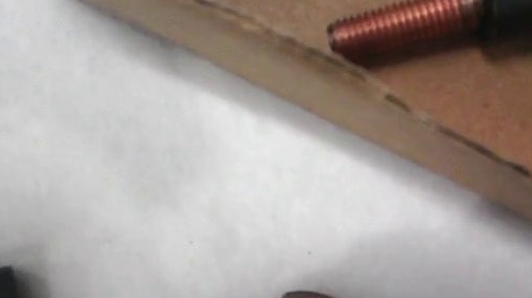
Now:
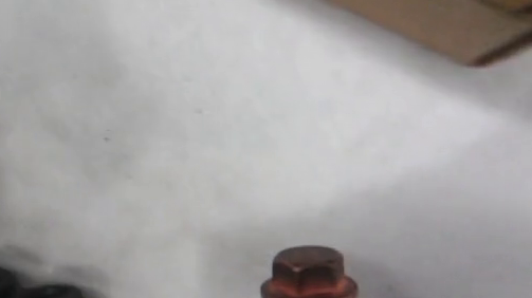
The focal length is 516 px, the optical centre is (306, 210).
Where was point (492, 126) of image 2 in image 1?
out of view
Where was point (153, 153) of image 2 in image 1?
out of view
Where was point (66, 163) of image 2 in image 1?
out of view
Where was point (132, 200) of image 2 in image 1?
out of view
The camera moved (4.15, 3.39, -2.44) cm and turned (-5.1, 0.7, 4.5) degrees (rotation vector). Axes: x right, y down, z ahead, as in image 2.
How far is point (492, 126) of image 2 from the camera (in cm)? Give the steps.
Match in image 1: out of view, so can't triangulate
Estimated depth ≈ 14.0 cm
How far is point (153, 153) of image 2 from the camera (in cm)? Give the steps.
Match in image 1: out of view, so can't triangulate
Estimated depth ≈ 14.9 cm
